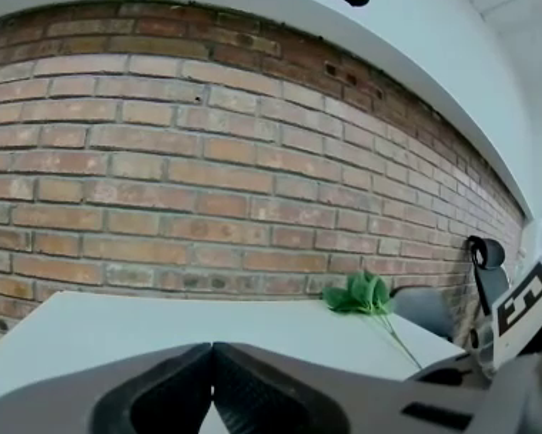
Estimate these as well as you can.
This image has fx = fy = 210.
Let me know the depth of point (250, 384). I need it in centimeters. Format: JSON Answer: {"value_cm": 7.2}
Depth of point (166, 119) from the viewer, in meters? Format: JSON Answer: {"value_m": 0.391}
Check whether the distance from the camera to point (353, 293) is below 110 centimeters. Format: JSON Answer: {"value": true}
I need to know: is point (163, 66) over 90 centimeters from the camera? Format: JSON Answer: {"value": false}
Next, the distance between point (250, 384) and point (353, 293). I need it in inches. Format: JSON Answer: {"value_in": 18.4}
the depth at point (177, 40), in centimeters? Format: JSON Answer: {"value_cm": 39.0}
